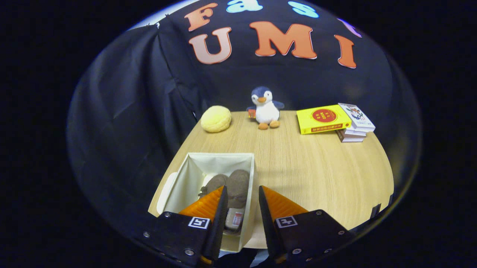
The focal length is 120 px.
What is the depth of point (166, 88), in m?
0.755
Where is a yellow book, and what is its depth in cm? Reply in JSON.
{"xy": [324, 118], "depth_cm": 48.5}
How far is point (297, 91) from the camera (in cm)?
64.9
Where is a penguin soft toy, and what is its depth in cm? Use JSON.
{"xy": [265, 108], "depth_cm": 55.4}
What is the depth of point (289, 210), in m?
0.081
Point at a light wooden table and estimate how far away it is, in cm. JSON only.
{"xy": [316, 167], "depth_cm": 38.3}
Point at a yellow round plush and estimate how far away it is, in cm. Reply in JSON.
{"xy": [216, 118], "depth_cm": 57.0}
